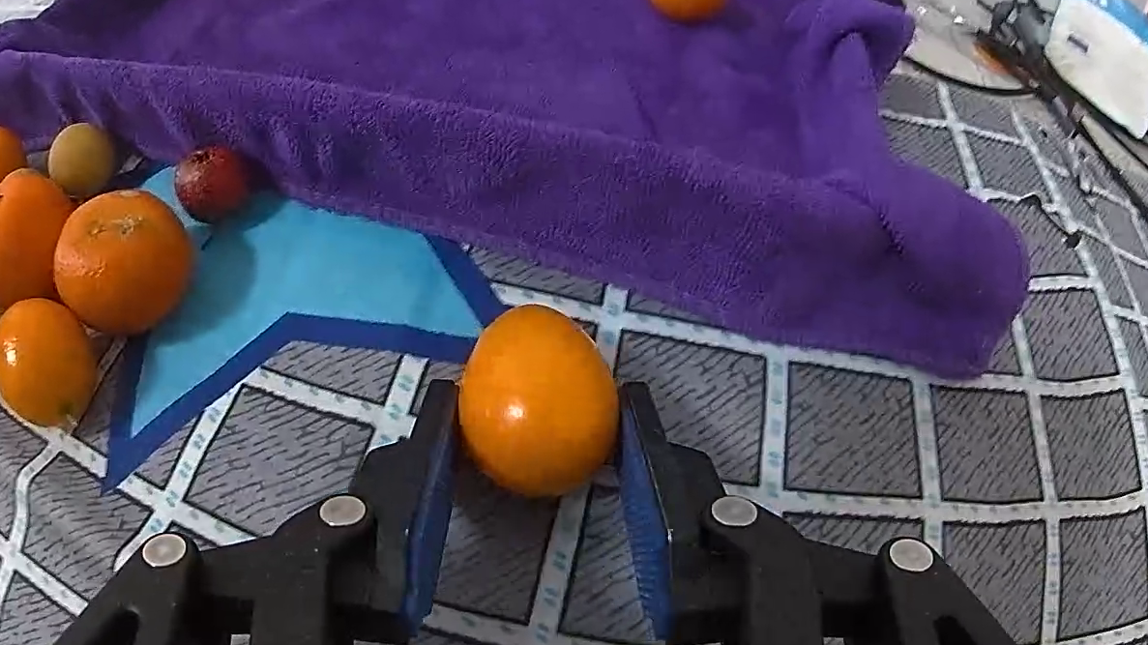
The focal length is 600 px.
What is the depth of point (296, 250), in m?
0.15
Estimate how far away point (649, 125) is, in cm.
18.0
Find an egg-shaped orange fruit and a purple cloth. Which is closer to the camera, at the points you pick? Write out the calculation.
Egg-shaped orange fruit: at (539, 394), depth ≈ 10.1 cm
Purple cloth: at (458, 62), depth ≈ 20.1 cm
Comparison: 10.1 < 20.1
Answer: egg-shaped orange fruit
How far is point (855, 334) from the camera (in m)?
0.13
